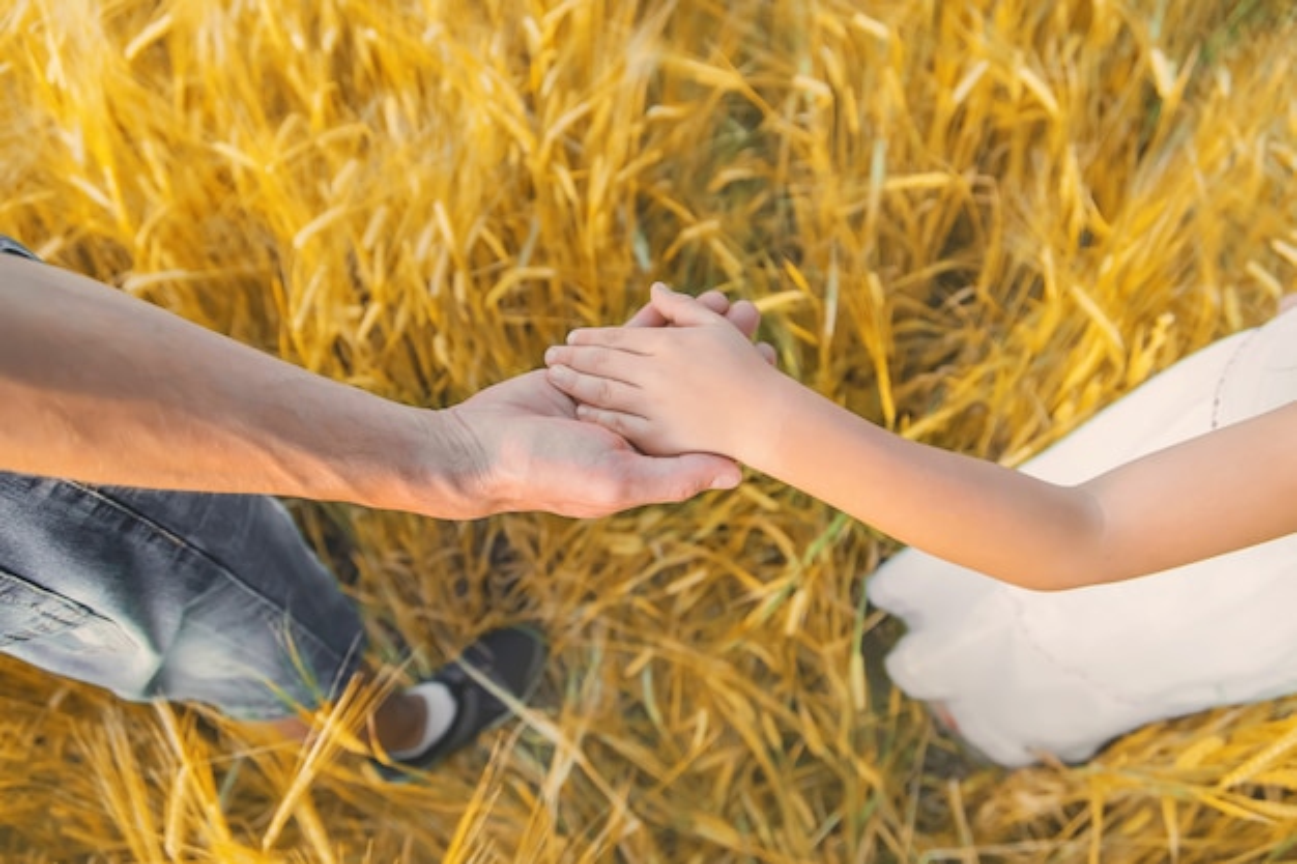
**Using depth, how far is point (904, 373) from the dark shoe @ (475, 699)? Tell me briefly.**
Best guess: 0.66 metres.

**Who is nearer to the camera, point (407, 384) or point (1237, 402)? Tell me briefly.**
Looks like point (1237, 402).

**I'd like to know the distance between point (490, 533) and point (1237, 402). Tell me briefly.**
Approximately 0.90 metres.

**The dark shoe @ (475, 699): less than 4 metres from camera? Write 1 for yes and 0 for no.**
1

